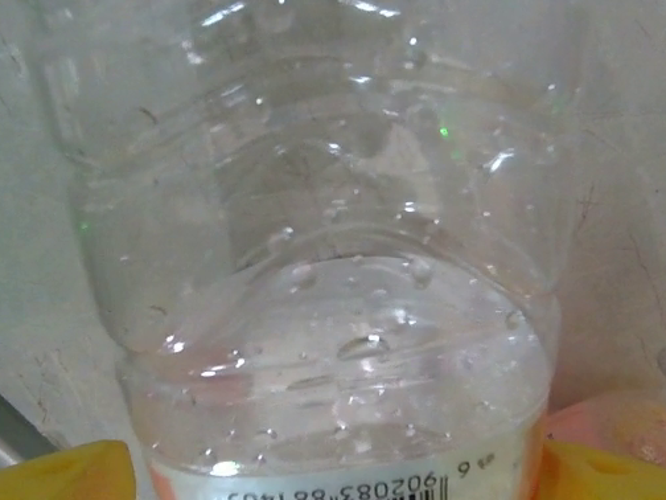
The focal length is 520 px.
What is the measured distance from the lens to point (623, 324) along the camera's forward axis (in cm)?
13.3

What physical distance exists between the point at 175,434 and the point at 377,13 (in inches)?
3.19

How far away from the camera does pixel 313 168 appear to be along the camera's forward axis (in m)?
0.107

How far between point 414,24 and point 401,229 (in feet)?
0.133

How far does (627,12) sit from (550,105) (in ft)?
0.072

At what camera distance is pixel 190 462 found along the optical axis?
0.064 m

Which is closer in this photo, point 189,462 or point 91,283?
point 189,462

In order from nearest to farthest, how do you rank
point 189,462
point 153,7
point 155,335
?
1. point 189,462
2. point 153,7
3. point 155,335

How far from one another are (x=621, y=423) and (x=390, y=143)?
0.344 feet

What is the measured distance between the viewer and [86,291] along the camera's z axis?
0.110 meters

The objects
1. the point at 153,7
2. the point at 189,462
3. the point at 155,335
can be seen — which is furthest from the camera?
the point at 155,335

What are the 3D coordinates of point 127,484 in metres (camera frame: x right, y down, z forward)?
(-0.036, 0.041, 0.088)

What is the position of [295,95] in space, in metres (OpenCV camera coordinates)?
(-0.007, -0.030, 0.102)

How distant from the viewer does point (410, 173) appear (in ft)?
0.363

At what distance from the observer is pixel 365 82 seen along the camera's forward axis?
10.3cm

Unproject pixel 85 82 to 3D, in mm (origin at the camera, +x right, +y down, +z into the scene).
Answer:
(-46, -31, 96)

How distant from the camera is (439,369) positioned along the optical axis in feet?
0.223

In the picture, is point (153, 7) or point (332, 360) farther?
point (153, 7)

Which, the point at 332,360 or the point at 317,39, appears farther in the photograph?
the point at 317,39

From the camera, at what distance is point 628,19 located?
0.347 ft

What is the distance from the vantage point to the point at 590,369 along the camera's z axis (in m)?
0.137

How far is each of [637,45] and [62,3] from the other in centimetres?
11.1

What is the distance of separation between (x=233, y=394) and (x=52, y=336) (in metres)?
0.070
